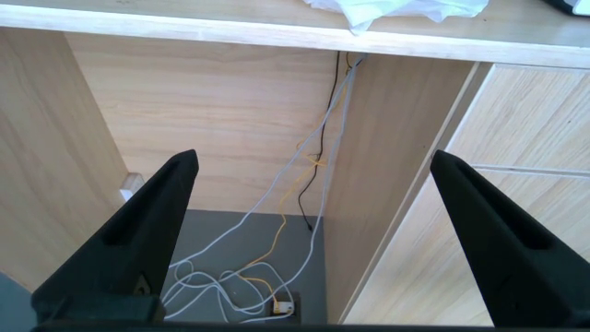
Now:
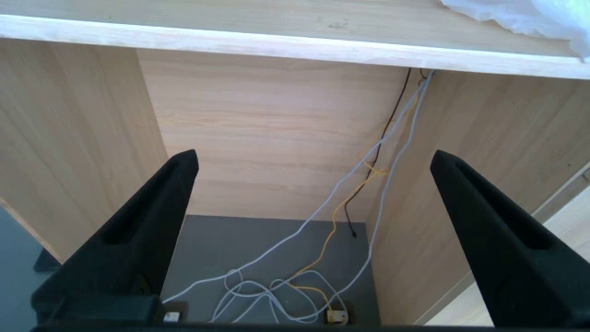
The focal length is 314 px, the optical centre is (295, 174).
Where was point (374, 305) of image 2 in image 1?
[322, 298]
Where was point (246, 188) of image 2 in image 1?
[199, 180]
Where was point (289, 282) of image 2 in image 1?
[239, 274]
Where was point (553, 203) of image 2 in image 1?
[415, 185]
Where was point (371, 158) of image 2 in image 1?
[315, 150]
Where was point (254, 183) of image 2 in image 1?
[206, 175]
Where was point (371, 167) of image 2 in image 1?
[314, 159]
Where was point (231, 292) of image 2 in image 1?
[180, 283]
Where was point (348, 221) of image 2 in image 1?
[302, 215]
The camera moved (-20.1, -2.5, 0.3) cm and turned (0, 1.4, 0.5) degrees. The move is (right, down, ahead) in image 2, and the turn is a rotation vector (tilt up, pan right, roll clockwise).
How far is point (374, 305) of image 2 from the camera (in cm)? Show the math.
Same point in image 1: (322, 298)
Lens distortion: small
With the camera's turn undone = (322, 298) rotated by (0, -1.4, -0.5) degrees = (315, 298)
Shift in x = 315 - 374 = -59 px
Pixels from centre = 315 - 295 = 20 px
Depth = (focal length * move right - pixels from centre * move ahead) / shift = (314 * (-20.1) - 20 * 0.3) / (-59) = (-6311.4 - 6) / (-59) = -6317.4 / (-59) = 107.1 cm
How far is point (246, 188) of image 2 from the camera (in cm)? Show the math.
Same point in image 1: (199, 180)
Lens distortion: small
With the camera's turn undone = (199, 180) rotated by (0, -1.4, -0.5) degrees = (191, 181)
Shift in x = 191 - 246 = -55 px
Pixels from centre = 191 - 295 = -104 px
Depth = (focal length * move right - pixels from centre * move ahead) / shift = (314 * (-20.1) - (-104) * 0.3) / (-55) = (-6311.4 - (-31.2)) / (-55) = -6280.2 / (-55) = 114.2 cm
